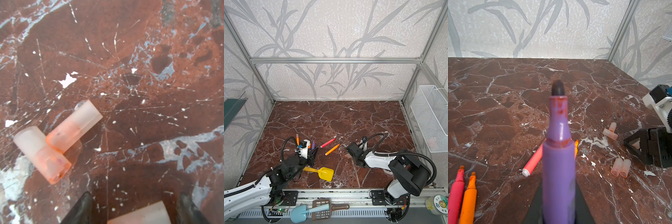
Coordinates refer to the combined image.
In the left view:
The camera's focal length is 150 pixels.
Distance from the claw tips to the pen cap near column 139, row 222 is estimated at 15mm.
